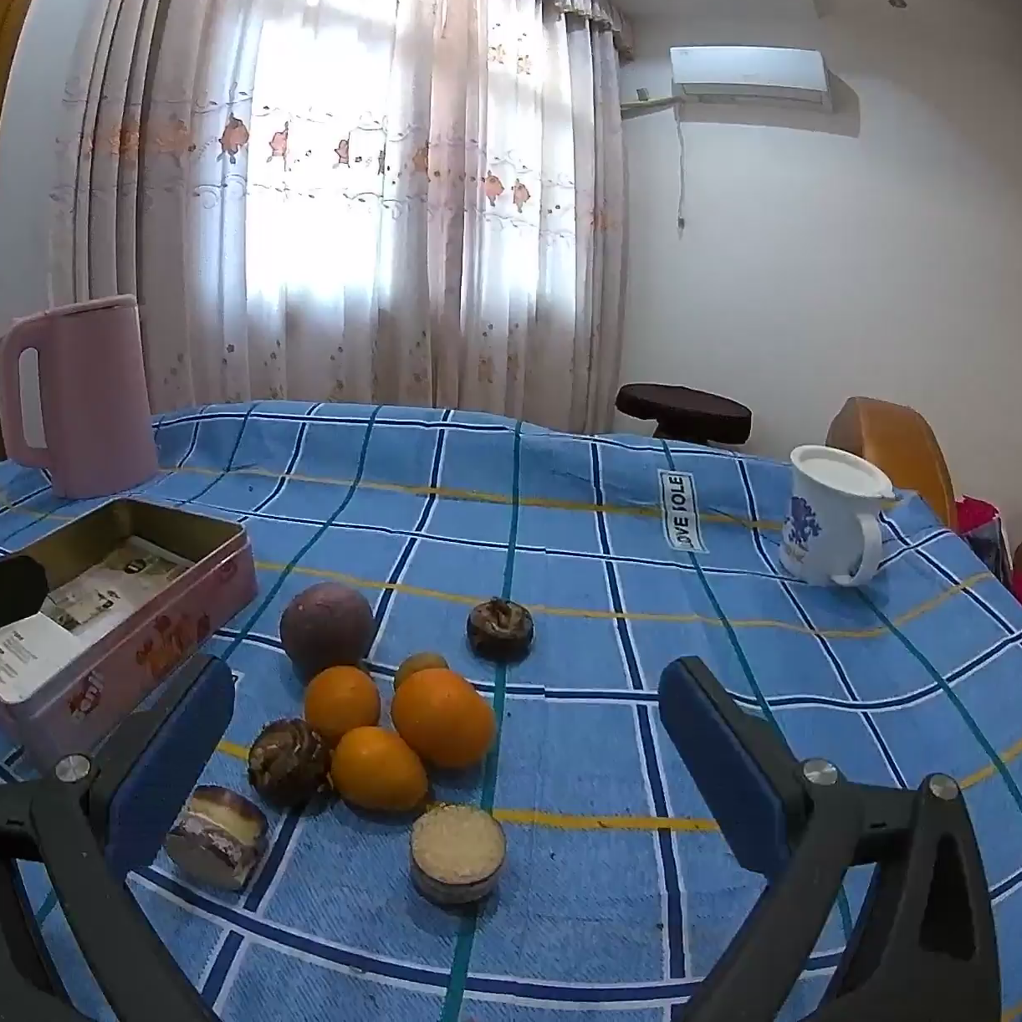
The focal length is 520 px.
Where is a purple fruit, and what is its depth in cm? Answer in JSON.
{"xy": [329, 620], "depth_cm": 24.6}
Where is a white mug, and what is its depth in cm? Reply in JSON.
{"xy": [831, 528], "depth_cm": 32.5}
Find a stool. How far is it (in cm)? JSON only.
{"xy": [692, 416], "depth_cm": 186.9}
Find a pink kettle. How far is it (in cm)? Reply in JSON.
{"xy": [97, 450], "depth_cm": 46.1}
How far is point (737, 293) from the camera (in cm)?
203.4
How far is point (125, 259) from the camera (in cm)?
86.4
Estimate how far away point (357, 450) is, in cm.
52.3
